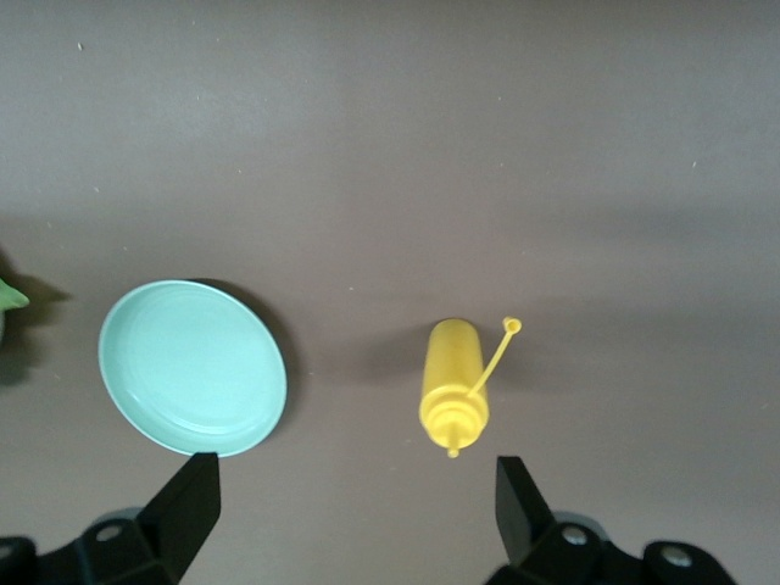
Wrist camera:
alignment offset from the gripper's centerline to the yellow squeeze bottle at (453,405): right by 5.4 cm; down by 3.3 cm
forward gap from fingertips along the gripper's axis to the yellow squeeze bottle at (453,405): 15.3 cm
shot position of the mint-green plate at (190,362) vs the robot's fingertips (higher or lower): higher
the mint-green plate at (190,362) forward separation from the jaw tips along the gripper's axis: 33.2 cm
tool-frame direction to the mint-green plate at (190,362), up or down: down
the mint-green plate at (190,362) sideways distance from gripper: left by 20.0 cm
